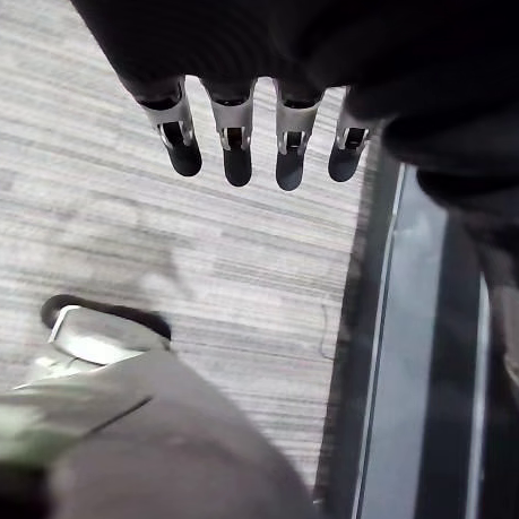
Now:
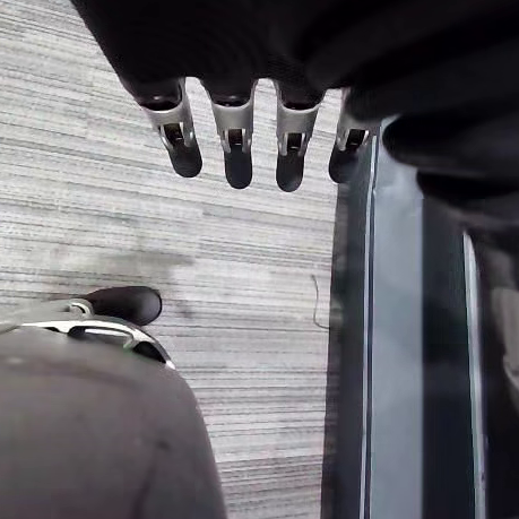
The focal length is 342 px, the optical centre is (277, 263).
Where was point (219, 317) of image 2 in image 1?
[226, 337]
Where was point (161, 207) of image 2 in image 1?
[180, 223]
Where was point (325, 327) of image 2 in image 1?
[330, 358]
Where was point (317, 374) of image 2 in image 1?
[317, 405]
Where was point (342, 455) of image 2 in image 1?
[333, 489]
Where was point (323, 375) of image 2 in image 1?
[323, 406]
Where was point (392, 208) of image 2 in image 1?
[411, 249]
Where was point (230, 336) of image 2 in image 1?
[234, 357]
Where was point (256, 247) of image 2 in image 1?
[269, 270]
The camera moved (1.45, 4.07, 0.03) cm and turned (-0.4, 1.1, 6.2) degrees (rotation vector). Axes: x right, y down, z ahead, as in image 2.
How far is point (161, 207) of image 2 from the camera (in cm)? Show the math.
Match in image 1: (180, 223)
Lens distortion: small
With the camera's turn undone = (180, 223) rotated by (0.4, -1.1, -6.2) degrees = (169, 231)
Parallax in y = 231 - 207 = 24 px
Pixels from centre = 231 - 263 = -32 px
Depth = (focal length * move down - pixels from centre * move ahead) / parallax = (342 * 4.07 - (-32) * 0.03) / 24 = (1391.94 - (-0.96)) / 24 = 1392.9 / 24 = 58.0 cm
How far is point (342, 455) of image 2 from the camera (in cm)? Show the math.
Match in image 1: (333, 489)
Lens distortion: small
With the camera's turn undone = (333, 489) rotated by (0.4, -1.1, -6.2) degrees = (350, 478)
Parallax in y = 478 - 455 = 23 px
Pixels from centre = 478 - 263 = 215 px
Depth = (focal length * move down - pixels from centre * move ahead) / parallax = (342 * 4.07 - 215 * 0.03) / 23 = (1391.94 - 6.45) / 23 = 1385.49 / 23 = 60.2 cm
